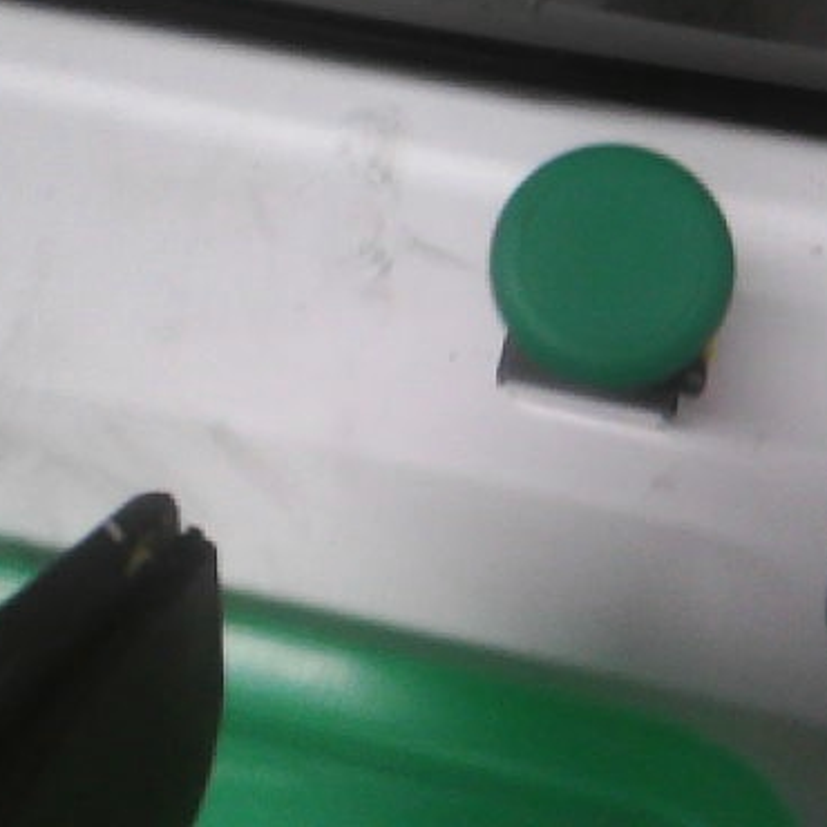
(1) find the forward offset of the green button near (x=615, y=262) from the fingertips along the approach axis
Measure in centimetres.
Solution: 6.2 centimetres
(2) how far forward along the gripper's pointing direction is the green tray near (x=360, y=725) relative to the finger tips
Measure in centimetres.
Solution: 5.2 centimetres
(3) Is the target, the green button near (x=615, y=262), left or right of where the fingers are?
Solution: right
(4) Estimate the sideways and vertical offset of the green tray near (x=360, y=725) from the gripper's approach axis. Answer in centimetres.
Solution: 2.7 centimetres left / 7.0 centimetres down
